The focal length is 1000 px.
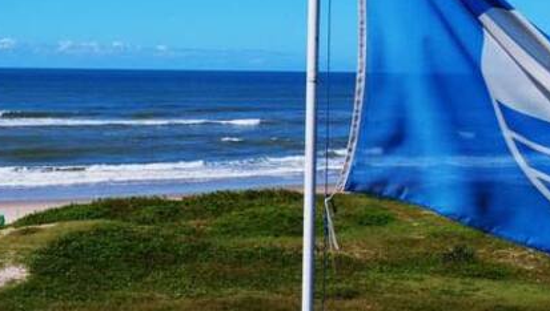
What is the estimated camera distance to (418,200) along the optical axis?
231 inches

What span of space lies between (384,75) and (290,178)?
130 ft

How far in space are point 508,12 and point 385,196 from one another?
1.24 m

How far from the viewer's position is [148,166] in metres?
48.0

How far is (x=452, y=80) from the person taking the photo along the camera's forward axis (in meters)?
5.78

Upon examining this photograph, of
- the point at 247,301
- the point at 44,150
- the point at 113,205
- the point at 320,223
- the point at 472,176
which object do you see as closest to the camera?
the point at 472,176

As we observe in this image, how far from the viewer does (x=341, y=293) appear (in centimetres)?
1910

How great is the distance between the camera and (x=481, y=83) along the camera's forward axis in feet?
18.9

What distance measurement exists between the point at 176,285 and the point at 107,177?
2512cm

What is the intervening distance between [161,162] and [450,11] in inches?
1764

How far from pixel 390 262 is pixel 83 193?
64.7 feet

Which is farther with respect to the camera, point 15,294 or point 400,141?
point 15,294

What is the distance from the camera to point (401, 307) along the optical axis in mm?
18089

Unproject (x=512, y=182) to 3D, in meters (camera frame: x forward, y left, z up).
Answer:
(5.83, -1.32, -0.15)

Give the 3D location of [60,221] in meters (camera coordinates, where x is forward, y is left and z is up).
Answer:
(26.85, 5.82, -1.80)

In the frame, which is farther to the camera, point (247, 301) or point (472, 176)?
point (247, 301)

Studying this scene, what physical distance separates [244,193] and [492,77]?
25.1 metres

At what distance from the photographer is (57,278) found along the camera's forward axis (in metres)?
19.5

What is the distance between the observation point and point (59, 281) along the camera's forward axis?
760 inches

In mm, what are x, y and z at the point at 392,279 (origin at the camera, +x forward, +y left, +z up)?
(20410, -2290, -2465)

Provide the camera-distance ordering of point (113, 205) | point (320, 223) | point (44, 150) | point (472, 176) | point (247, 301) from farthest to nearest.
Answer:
1. point (44, 150)
2. point (113, 205)
3. point (320, 223)
4. point (247, 301)
5. point (472, 176)

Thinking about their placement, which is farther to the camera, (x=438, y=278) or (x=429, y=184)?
(x=438, y=278)

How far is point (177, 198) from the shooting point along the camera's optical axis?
1194 inches
